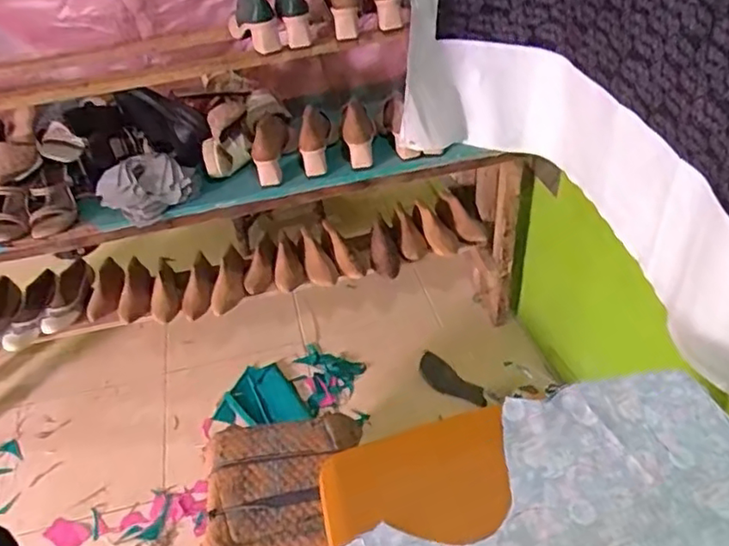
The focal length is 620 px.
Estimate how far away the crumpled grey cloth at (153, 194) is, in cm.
132.2
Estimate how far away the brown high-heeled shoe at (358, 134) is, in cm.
133.7
